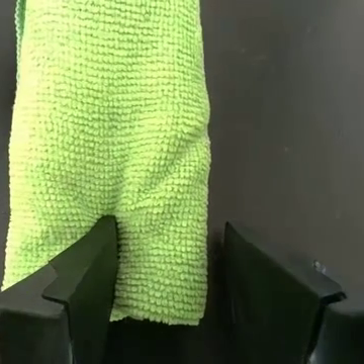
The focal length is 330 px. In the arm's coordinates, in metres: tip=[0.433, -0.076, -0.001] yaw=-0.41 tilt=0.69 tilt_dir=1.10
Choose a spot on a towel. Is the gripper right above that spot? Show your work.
Towel: at (109, 152)
Going straight down, the gripper lands at: (172, 241)
Gap right in the picture ≈ -0.021 m
Gap up in the picture ≈ 0.025 m
Picture right, in the arm's axes = (cos(yaw), sin(yaw)) = (cos(-0.41), sin(-0.41)) = (0.917, -0.399)
Picture up, in the arm's axes = (-sin(yaw), cos(yaw)) = (0.399, 0.917)
Move = gap right × picture right + gap up × picture up = -0.021 × (0.917, -0.399) + 0.025 × (0.399, 0.917) = (-0.009, 0.031) m
Target = tip + move = (0.433, -0.076) + (-0.009, 0.031) = (0.424, -0.045) m
Distance to move = √((-0.009)² + 0.031²) = 0.032 m
Lined up (within 0.02 m)? 0.032 ≥ 0.02, so no
